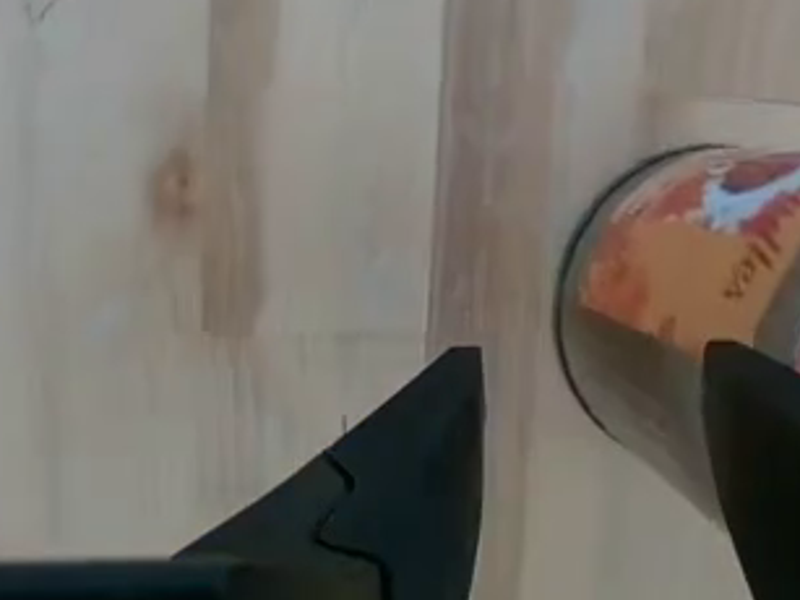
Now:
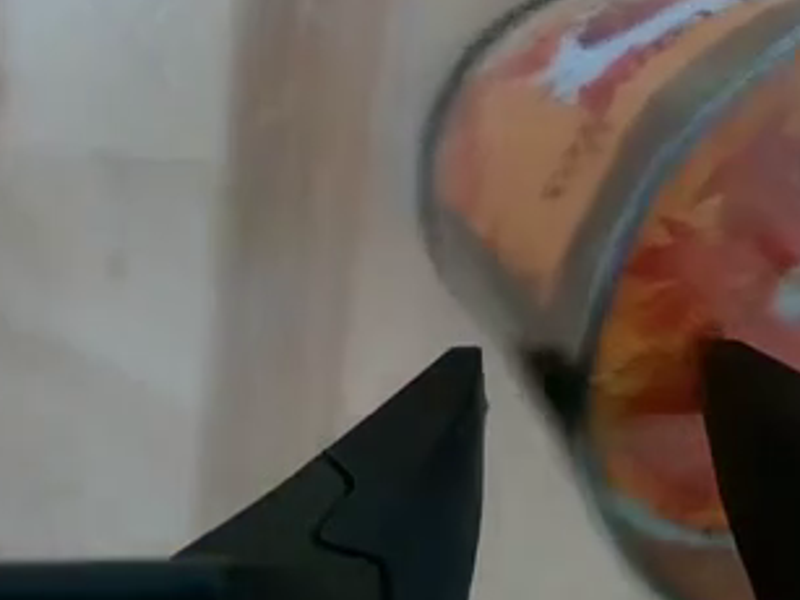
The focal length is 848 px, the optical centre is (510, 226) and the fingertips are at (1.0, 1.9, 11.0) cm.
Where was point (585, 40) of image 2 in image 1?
[729, 187]
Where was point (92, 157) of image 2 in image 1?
[330, 337]
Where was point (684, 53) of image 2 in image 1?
out of view
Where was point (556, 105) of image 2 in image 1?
[717, 233]
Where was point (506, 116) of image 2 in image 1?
[662, 242]
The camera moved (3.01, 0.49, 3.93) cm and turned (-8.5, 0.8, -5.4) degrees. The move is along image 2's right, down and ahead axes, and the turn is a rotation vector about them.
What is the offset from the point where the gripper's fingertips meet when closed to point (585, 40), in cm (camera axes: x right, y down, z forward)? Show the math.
In image 1: (729, 187)
Lens distortion: small
Corrected for the turn = (729, 187) rotated by (8.5, -0.8, 5.4) degrees = (729, 80)
Parallax in x = 729 − 585 = 144 px
Pixels from centre = 729 − 510 = 219 px
Depth = (focal length × move right − pixels from centre × move ahead) ÷ parallax = (848 × 3.01 − 219 × 3.93) ÷ 144 = (2552.48 − 860.67) ÷ 144 = 1691.81 ÷ 144 = 11.7 cm
Right of the camera = (x − centre x) × depth ÷ focal length = (585 − 510) × 11.7 ÷ 848 = 1.0 cm
Down from the camera = (y − centre y) × depth ÷ focal length = (40 − 226) × 11.7 ÷ 848 = -2.6 cm
Offset = (right, down, depth) − fingertips = (1.0, -2.6, 11.7) − (1.0, 1.9, 11.0) = (0.0, -4.5, 0.7) cm
Would closing now pinch that exact spot? no
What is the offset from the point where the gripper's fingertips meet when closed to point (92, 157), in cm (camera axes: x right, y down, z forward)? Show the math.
In image 1: (330, 337)
Lens distortion: small
Corrected for the turn = (330, 337) rotated by (8.5, -0.8, 5.4) degrees = (315, 193)
Parallax in x = 315 − 92 = 223 px
Pixels from centre = 315 − 510 = -195 px
Depth = (focal length × move right − pixels from centre × move ahead) ÷ parallax = (848 × 3.01 − (-195) × 3.93) ÷ 223 = (2552.48 − (-766.35)) ÷ 223 = 3318.83 ÷ 223 = 14.9 cm
Right of the camera = (x − centre x) × depth ÷ focal length = (92 − 510) × 14.9 ÷ 848 = -7.3 cm
Down from the camera = (y − centre y) × depth ÷ focal length = (157 − 226) × 14.9 ÷ 848 = -1.2 cm
Offset = (right, down, depth) − fingertips = (-7.3, -1.2, 14.9) − (1.0, 1.9, 11.0) = (-8.3, -3.1, 3.9) cm
Would closing now pinch that exact spot? no
